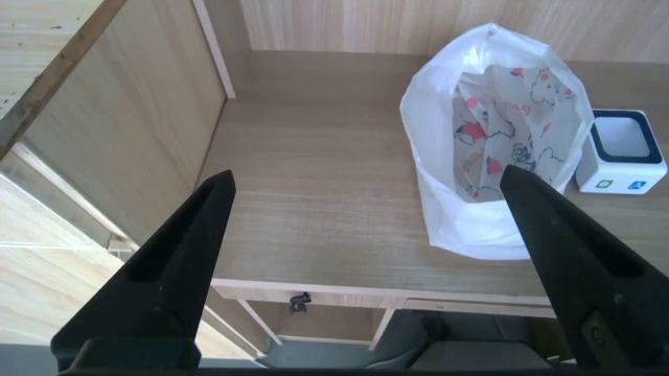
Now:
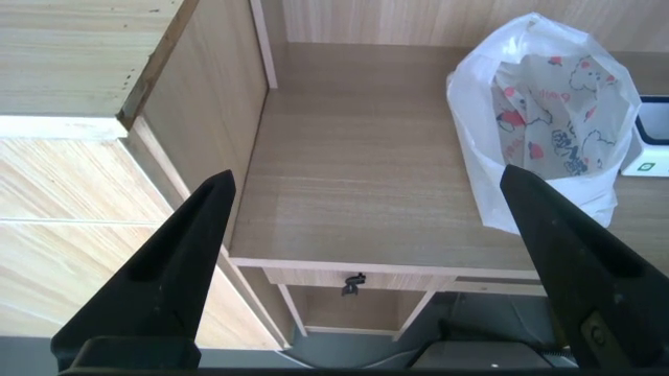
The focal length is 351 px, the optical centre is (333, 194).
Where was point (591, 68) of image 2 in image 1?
[549, 81]
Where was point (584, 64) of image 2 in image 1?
[544, 76]
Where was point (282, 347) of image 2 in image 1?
[255, 356]
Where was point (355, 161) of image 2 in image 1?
[307, 175]
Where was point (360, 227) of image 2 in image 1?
[304, 245]
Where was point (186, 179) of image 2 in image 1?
[97, 202]
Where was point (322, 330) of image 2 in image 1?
[297, 339]
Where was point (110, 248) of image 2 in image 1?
[37, 267]
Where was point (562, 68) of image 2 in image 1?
[524, 80]
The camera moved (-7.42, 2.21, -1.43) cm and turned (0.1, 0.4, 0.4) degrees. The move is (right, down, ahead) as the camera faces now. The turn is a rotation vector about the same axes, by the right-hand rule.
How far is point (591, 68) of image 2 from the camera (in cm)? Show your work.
Match in image 1: (549, 81)
Lens distortion: small
Corrected for the turn = (549, 81) rotated by (-0.1, -0.4, -0.4) degrees = (545, 81)
Parallax in x = 545 − 591 = -46 px
Pixels from centre = 545 − 333 = 212 px
Depth = (focal length × move right − pixels from centre × move ahead) / parallax = (351 × (-7.42) − 212 × (-1.43)) / (-46) = (-2604.42 − (-303.16)) / (-46) = -2301.26 / (-46) = 50.0 cm
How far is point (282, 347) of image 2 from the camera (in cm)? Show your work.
Match in image 1: (255, 356)
Lens distortion: small
Corrected for the turn = (255, 356) rotated by (-0.1, -0.4, -0.4) degrees = (253, 358)
Parallax in x = 253 − 282 = -29 px
Pixels from centre = 253 − 333 = -80 px
Depth = (focal length × move right − pixels from centre × move ahead) / parallax = (351 × (-7.42) − (-80) × (-1.43)) / (-29) = (-2604.42 − 114.4) / (-29) = -2718.82 / (-29) = 93.8 cm
